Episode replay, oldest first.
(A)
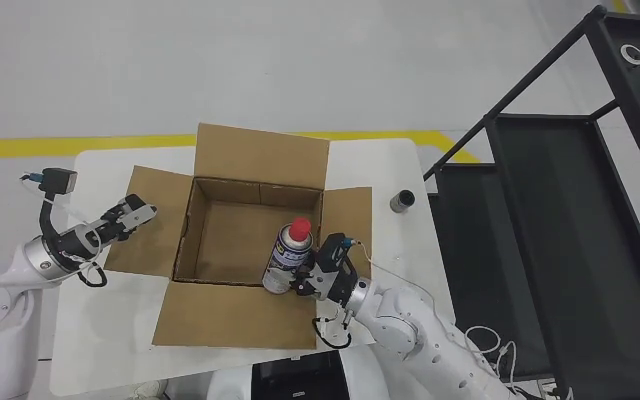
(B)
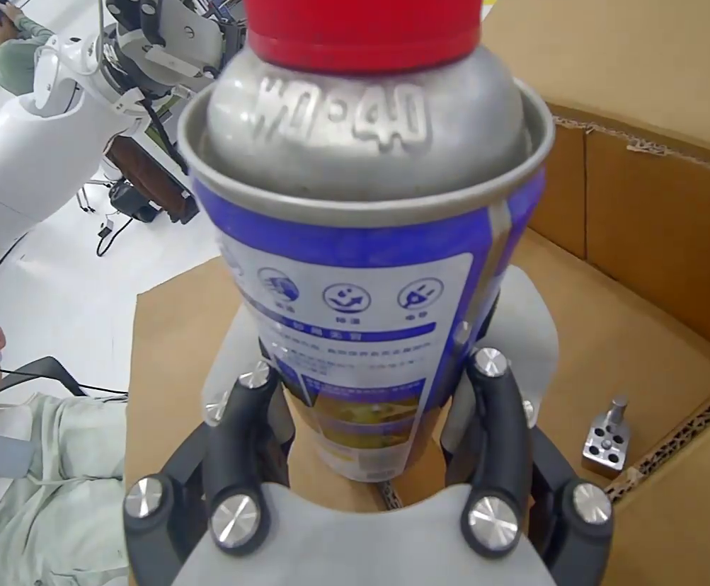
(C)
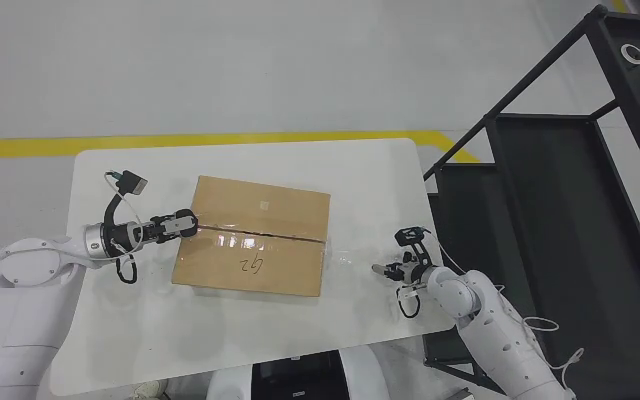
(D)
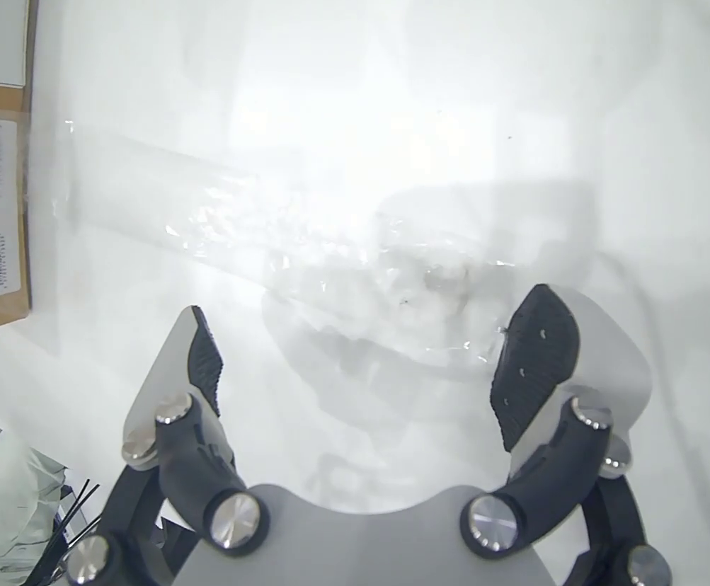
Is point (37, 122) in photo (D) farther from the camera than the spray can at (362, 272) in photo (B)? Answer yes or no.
yes
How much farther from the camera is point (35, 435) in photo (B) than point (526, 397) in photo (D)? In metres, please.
0.542 m
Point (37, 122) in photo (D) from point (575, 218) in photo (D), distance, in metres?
0.253 m
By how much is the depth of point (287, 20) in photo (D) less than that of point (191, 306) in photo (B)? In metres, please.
0.168 m
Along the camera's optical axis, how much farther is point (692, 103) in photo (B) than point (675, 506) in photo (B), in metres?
0.049 m
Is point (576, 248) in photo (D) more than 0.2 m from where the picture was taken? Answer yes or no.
no
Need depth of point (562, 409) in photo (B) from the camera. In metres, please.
0.210 m
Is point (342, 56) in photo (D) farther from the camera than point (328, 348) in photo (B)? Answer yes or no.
yes
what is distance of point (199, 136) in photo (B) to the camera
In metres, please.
0.060 m
